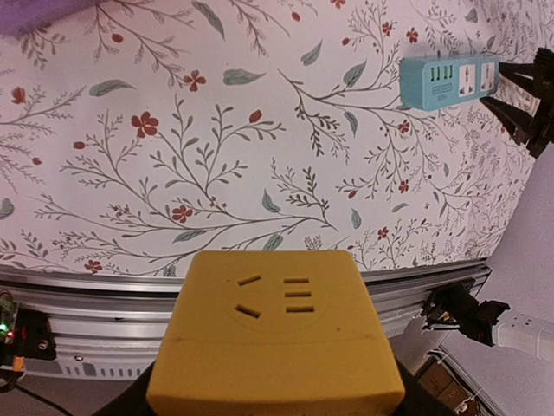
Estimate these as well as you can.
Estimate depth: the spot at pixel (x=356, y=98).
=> Around 24.5 centimeters.
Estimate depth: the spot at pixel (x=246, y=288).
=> Around 8.3 centimeters.
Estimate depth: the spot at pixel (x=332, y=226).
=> Around 30.3 centimeters.
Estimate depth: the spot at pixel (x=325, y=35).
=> Around 20.8 centimeters.
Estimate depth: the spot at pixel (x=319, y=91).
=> Around 22.9 centimeters.
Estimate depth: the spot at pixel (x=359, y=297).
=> Around 8.1 centimeters.
